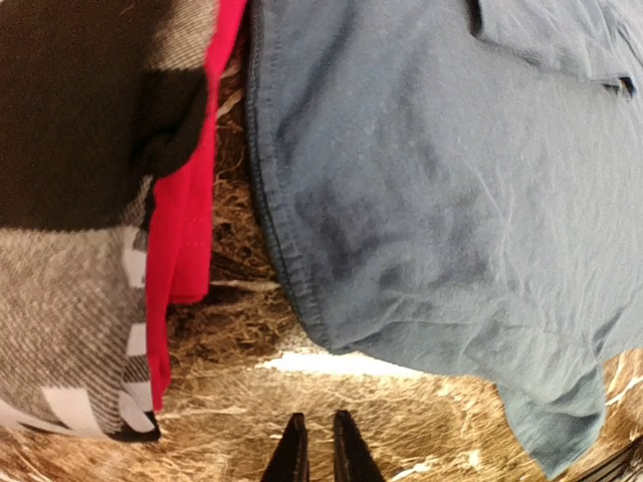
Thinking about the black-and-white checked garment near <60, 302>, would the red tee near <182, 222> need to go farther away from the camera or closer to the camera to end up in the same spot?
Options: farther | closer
closer
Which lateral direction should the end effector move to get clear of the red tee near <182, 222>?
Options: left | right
right
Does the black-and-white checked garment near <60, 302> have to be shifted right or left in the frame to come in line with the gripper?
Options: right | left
right
